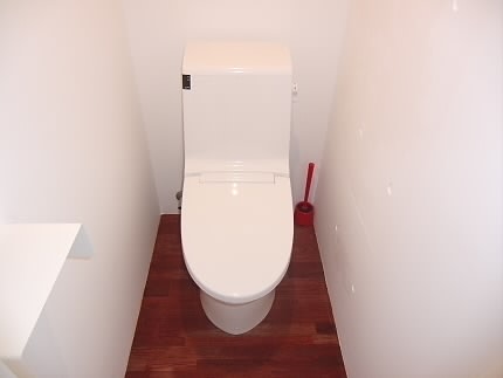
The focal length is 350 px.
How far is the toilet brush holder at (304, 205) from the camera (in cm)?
174.7
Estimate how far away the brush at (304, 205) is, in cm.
174.7
